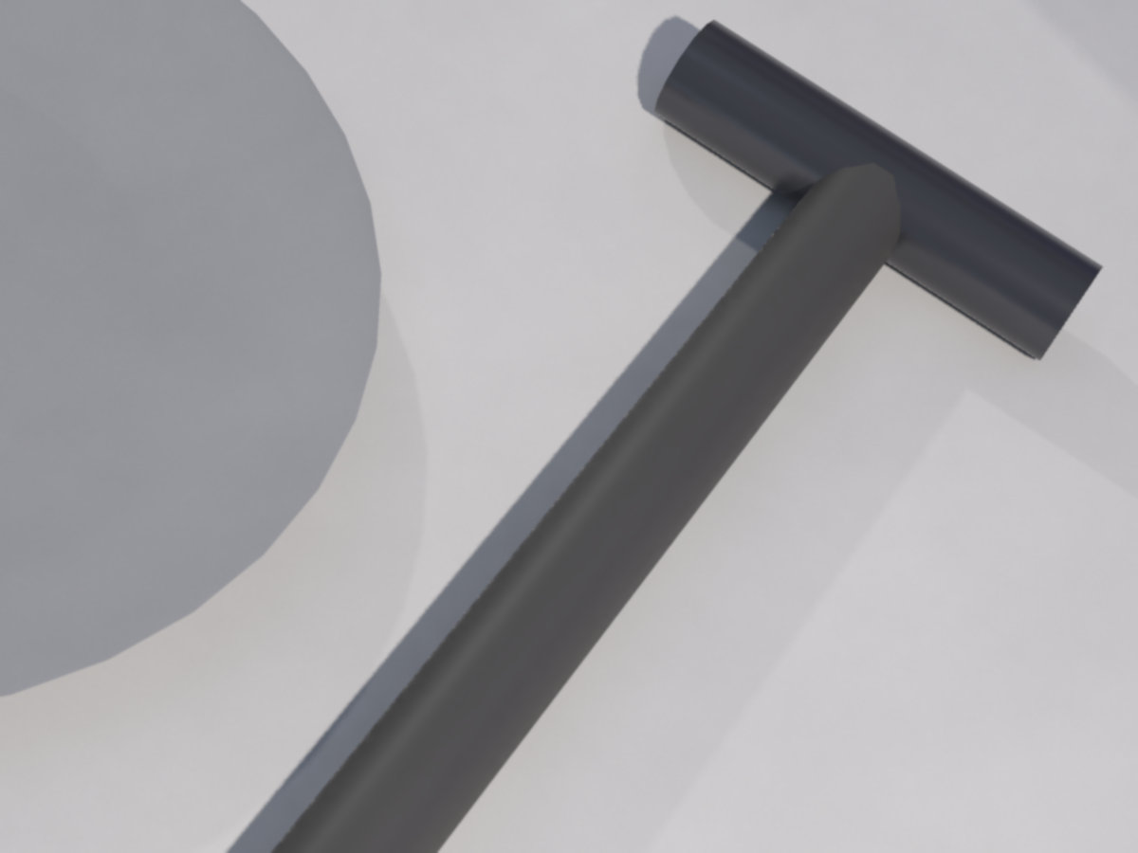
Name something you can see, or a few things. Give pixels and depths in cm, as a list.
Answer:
- hammer [691,422]: 53.6 cm

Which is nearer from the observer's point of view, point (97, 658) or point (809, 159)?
point (97, 658)

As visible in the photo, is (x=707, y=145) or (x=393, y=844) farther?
(x=707, y=145)

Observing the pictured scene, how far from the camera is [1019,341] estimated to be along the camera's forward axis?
23.32 inches

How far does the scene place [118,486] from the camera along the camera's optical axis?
514 millimetres

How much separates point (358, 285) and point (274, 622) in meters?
0.077

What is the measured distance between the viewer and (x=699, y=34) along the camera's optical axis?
0.600 m

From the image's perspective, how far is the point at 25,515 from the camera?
508mm

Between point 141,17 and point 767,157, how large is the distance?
14.9 cm

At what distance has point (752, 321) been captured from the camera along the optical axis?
55.5 cm

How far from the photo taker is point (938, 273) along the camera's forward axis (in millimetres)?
591

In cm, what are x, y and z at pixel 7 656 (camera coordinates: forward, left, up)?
(47.6, 10.6, -4.3)

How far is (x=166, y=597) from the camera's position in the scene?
490 millimetres

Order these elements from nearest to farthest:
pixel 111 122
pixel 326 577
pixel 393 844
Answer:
pixel 393 844, pixel 326 577, pixel 111 122

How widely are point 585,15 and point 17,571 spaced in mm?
220

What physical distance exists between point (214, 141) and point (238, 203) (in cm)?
1.8

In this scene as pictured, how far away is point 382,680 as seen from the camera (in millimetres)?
513

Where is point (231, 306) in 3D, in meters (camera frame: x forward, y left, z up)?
(0.544, 0.073, 0.026)
